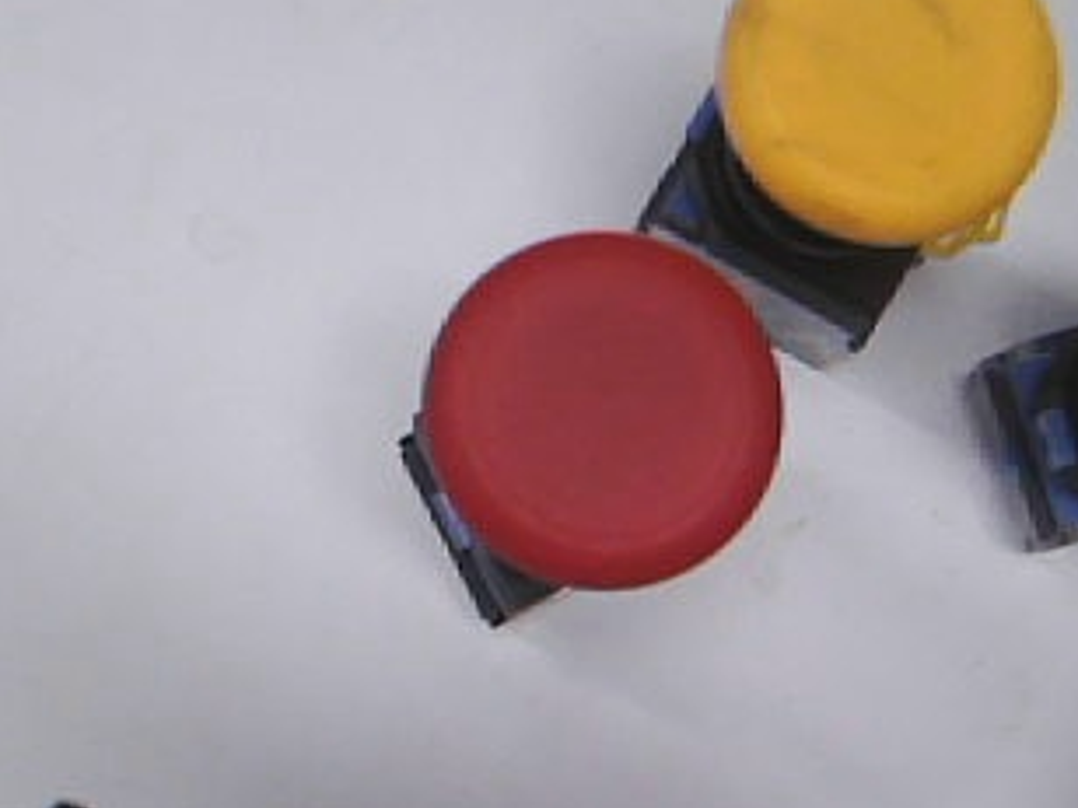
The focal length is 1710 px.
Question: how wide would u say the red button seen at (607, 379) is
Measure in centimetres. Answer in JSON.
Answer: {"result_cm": 3.7}

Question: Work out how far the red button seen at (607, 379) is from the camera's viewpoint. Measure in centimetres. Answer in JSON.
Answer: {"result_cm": 18.0}

